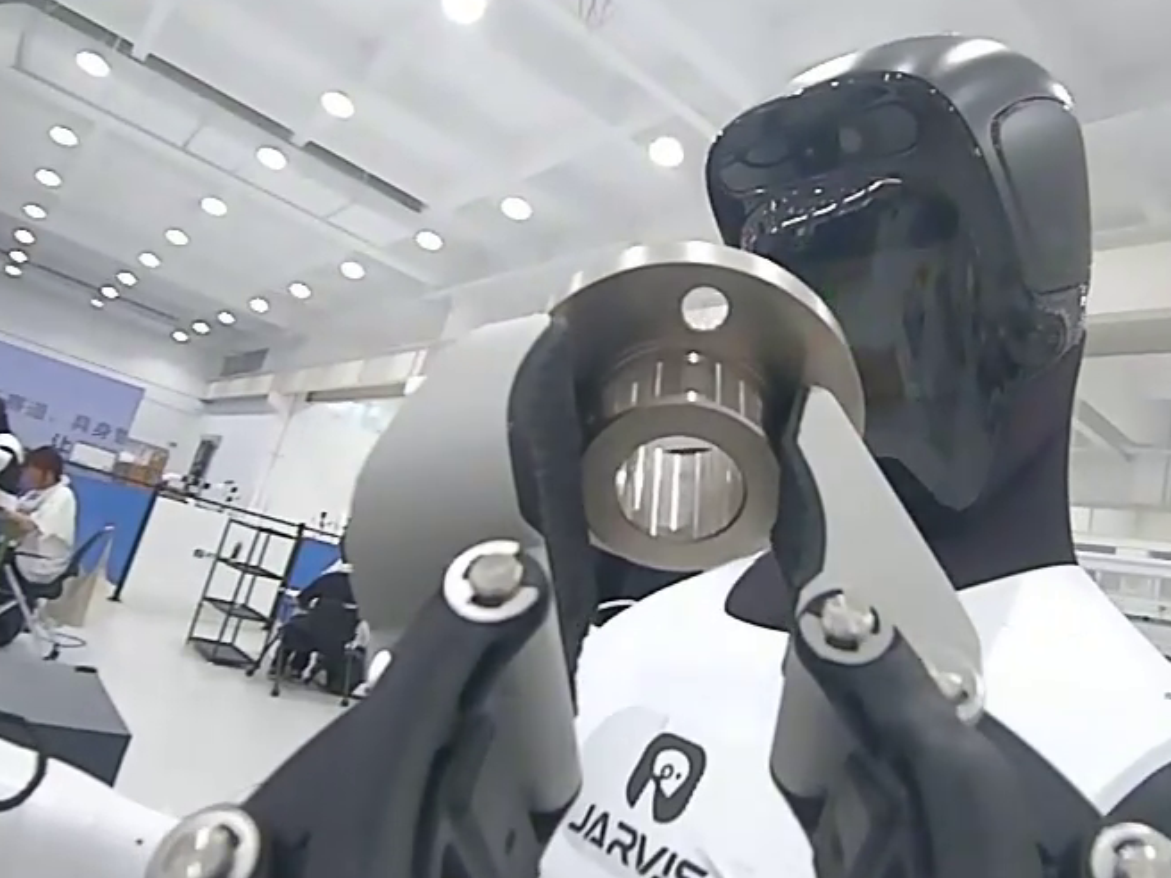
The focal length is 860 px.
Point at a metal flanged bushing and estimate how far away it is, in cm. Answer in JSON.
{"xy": [693, 345], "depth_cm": 12.5}
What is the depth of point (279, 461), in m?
6.673
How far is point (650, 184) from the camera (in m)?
6.324
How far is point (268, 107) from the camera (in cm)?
628.8
